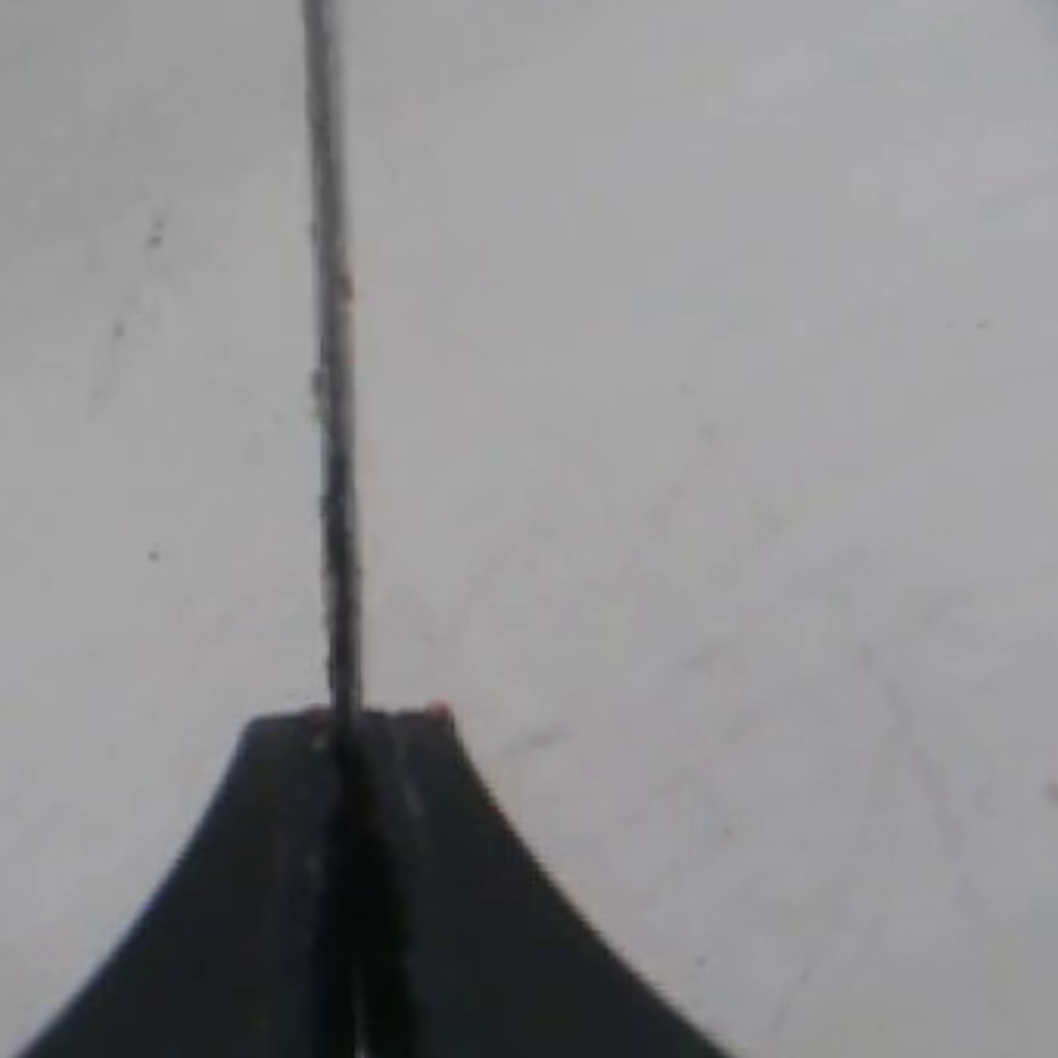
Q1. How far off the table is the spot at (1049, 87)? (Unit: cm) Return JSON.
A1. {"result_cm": 0.0}

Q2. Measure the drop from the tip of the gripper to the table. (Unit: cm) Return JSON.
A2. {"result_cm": 5.7}

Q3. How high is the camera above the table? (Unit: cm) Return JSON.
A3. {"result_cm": 17.6}

